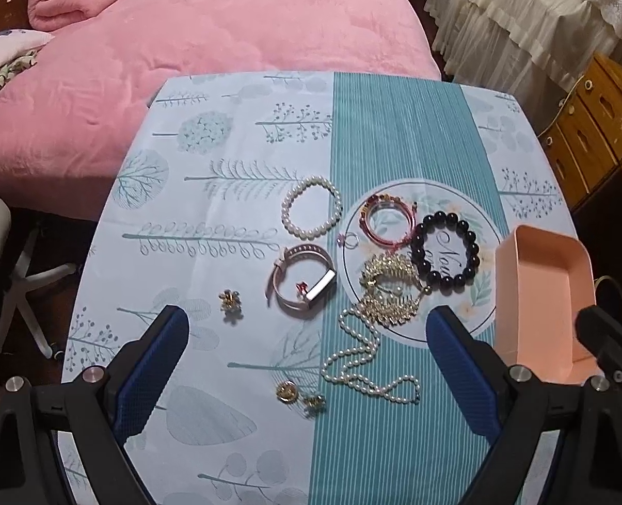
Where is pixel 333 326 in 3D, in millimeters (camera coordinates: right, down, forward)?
(22, 73, 306)

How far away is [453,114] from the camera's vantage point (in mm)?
439

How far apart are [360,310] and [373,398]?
9.0cm

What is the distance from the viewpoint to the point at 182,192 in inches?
14.54

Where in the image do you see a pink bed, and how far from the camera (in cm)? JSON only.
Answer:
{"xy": [224, 25], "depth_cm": 79.8}

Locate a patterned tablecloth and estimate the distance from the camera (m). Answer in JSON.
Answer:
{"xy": [224, 211], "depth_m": 0.358}

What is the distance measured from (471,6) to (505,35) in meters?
0.400

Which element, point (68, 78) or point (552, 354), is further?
point (68, 78)

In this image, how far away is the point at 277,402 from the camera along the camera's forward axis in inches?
10.77

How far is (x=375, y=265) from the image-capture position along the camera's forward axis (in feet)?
1.044

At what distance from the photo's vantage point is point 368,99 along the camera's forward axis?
446 millimetres

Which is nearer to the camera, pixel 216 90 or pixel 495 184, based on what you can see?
pixel 495 184

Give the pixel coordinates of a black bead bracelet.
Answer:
(445,253)

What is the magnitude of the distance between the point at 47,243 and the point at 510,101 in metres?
1.633

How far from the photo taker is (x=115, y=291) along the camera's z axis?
31.2cm

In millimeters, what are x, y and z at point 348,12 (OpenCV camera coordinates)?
(130, -792, 831)

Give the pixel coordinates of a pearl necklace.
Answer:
[363,360]

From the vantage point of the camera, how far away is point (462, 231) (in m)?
0.343

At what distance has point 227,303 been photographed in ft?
0.991

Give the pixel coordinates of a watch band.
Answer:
(304, 286)

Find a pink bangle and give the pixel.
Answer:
[389,218]

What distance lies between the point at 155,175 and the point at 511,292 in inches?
17.88

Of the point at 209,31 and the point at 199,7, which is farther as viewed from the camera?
the point at 199,7
